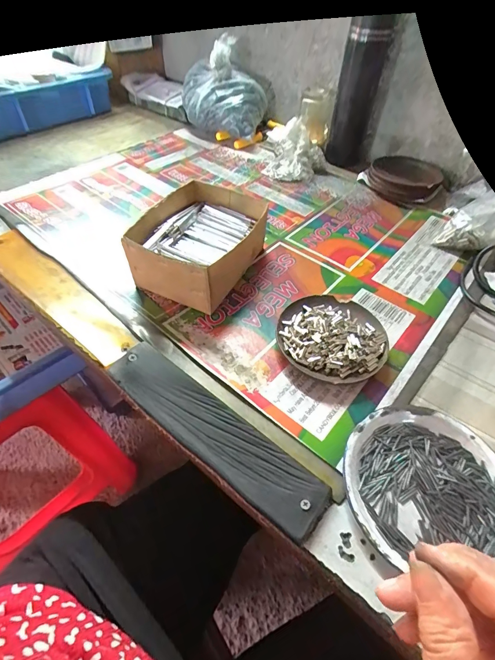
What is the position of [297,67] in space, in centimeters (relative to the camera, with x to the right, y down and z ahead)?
(9.7, -51.4, 67.9)

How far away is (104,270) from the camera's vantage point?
588 millimetres

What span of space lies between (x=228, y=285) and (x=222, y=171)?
0.306 metres

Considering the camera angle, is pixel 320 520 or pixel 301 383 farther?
pixel 301 383

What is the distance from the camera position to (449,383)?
355 mm

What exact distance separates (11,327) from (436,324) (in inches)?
25.44

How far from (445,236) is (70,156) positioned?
66.7 cm

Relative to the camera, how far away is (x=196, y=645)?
42.9 centimetres

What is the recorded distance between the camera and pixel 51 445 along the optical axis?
954mm

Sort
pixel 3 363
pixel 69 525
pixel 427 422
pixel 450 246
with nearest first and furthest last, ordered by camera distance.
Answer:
pixel 427 422
pixel 69 525
pixel 450 246
pixel 3 363

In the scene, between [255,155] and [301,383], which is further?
[255,155]

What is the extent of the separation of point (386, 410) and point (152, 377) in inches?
8.76

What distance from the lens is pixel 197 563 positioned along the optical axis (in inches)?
24.76

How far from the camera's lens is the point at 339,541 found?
261 millimetres

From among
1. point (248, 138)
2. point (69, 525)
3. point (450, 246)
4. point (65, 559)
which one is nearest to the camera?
point (65, 559)

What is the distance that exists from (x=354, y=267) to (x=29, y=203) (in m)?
0.496

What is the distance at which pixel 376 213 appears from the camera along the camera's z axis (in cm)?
55.1

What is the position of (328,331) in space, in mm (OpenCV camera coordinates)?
(84, 1, 358)

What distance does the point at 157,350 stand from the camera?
36.4 centimetres

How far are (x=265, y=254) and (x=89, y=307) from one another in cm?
23.3

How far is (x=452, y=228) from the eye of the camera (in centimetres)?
48.5

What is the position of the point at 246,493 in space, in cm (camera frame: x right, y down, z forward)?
(-0.1, 12.9, 27.4)

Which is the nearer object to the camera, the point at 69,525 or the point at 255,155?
the point at 69,525
